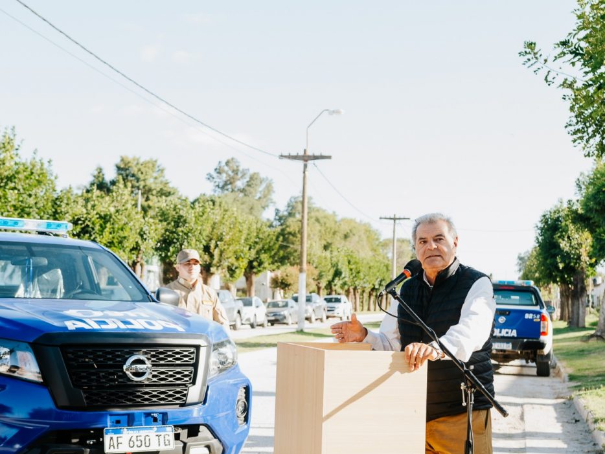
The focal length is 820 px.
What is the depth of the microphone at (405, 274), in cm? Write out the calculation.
Opposite edges: (384, 290), (420, 262)
Real span parallel to the image plane ≈ 20.0 cm
Span in the image = √((420 - 384)² + (290 - 262)²) = 46 px
Depth = focal length · real span / span in the image = 820 · 20.0 / 46 = 356.5 cm
